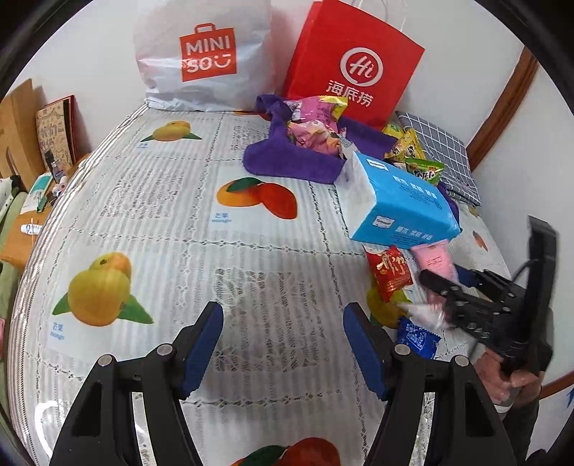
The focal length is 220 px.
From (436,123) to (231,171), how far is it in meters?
0.654

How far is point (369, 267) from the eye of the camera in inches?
8.05

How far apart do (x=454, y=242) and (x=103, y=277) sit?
1.536ft

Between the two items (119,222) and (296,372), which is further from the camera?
(119,222)

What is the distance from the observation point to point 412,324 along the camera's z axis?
0.508ft

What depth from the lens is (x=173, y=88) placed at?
25.8 centimetres

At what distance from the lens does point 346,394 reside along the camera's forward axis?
0.128 m

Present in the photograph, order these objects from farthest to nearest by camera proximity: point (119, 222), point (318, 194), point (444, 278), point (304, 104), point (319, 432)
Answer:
1. point (304, 104)
2. point (318, 194)
3. point (444, 278)
4. point (119, 222)
5. point (319, 432)

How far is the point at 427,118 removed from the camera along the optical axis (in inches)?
18.17

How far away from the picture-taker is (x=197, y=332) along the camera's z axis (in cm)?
8.5

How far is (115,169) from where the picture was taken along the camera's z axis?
18.9 centimetres

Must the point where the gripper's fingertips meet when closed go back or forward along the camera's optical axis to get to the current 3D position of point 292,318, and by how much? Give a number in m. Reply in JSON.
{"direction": "forward", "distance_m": 0.023}

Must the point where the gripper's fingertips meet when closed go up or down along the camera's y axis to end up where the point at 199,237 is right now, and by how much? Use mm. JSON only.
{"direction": "up", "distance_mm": 44}

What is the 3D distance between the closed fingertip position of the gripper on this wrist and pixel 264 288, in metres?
0.035

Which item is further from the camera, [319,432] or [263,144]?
[263,144]

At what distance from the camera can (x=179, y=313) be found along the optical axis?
13.3 cm

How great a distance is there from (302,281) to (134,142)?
28.0 cm

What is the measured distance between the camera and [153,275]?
0.142 metres

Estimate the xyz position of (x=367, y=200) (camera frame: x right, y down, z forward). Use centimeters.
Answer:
(7.9, -4.5, 19.1)

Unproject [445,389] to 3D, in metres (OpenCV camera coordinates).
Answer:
(0.062, 0.054, 0.054)

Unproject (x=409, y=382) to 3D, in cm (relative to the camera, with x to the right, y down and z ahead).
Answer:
(4.2, 4.5, 5.5)

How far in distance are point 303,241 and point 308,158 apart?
103 mm

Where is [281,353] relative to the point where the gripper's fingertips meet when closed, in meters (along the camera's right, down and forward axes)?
(-0.001, 0.035, 0.005)

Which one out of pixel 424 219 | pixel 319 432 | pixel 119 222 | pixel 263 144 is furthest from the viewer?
pixel 263 144

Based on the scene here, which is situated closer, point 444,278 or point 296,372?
point 296,372

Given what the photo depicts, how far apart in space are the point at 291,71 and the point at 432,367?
0.483 metres

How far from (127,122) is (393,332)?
1.507 feet
